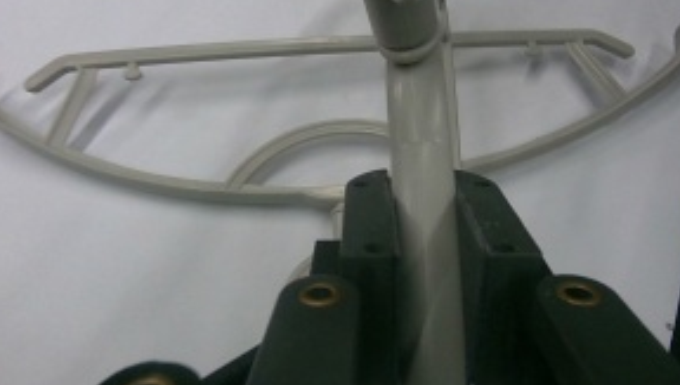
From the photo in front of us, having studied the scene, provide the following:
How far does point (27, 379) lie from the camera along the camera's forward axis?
0.756ft

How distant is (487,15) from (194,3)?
0.647 ft

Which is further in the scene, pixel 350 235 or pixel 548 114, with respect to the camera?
pixel 548 114

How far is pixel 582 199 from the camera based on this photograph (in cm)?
25.6

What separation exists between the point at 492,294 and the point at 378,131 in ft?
0.68

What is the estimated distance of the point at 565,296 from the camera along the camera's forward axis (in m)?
0.07

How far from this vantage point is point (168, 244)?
25.9 cm

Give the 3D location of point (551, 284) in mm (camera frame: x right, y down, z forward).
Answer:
(31, 13, 73)

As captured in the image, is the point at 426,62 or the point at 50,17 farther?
the point at 50,17

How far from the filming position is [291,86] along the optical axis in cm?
30.8

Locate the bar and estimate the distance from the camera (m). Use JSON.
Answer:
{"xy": [426, 237], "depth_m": 0.095}

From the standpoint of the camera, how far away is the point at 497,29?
1.059 ft

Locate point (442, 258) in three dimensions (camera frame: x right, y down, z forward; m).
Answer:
(0.019, 0.012, 0.093)

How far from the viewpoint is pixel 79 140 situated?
0.30 meters

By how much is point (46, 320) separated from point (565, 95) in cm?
29.4

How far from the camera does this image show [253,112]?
0.30 metres

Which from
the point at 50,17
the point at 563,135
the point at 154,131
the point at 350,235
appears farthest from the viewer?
the point at 50,17
